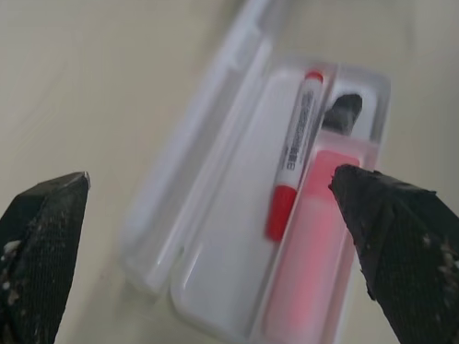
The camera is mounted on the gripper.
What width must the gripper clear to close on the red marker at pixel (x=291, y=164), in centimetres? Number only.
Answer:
1.4
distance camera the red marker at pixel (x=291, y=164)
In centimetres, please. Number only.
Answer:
22.2
